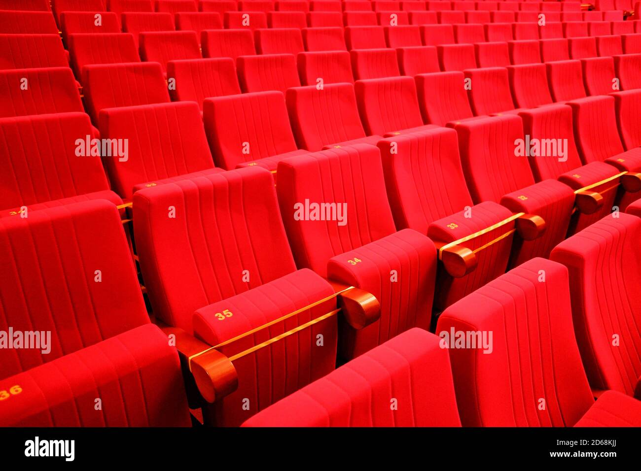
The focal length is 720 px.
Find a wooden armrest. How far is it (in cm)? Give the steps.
Location: (202, 368)
Endpoints: (160, 322), (222, 396)
Span in the image = sqrt((222 - 160)**2 + (396 - 322)**2) = 97 px
Actual span ~ 25.0 cm
Depth = focal length * actual span / span in the image = 720 * 25.0 / 97 = 185.6 cm
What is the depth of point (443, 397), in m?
1.59
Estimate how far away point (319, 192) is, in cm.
250.8
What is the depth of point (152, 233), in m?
2.13
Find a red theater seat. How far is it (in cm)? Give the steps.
Location: (235, 283)
Endpoints: (177, 181), (295, 389)
Span in the image = sqrt((295 - 177)**2 + (389 - 181)**2) = 239 px
Actual span ~ 72.0 cm
Depth = focal length * actual span / span in the image = 720 * 72.0 / 239 = 216.9 cm
